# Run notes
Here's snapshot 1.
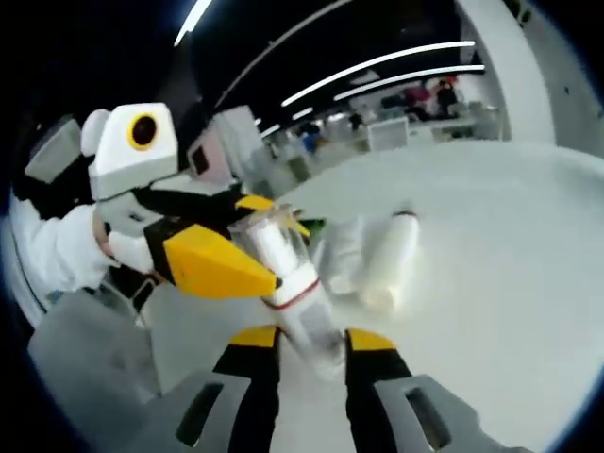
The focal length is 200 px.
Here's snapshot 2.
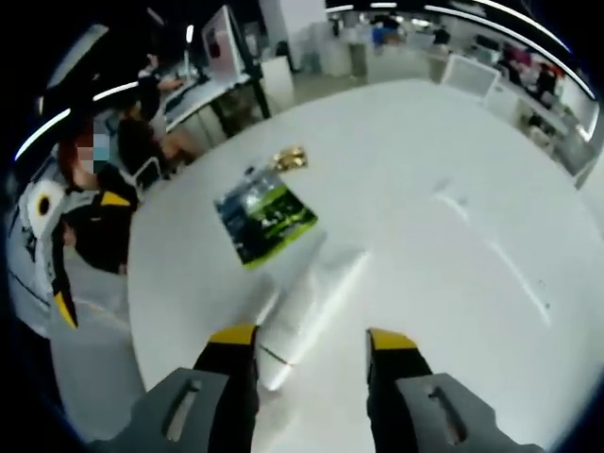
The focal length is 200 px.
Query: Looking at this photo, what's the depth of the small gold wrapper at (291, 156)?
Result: Approx. 35.3 centimeters
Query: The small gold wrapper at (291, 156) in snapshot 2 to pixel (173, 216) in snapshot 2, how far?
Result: Approx. 27.1 centimeters
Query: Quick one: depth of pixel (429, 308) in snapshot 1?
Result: Approx. 15.1 centimeters
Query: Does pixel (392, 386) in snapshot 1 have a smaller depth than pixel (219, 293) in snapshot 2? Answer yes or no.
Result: Yes
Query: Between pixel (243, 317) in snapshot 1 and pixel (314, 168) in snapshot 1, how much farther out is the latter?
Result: Approx. 276.5 centimeters
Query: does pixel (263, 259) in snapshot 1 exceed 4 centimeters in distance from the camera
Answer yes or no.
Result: Yes
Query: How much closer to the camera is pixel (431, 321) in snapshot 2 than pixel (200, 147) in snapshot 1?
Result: 52.9 centimeters
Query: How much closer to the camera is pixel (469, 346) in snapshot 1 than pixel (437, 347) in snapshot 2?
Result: 5.7 centimeters
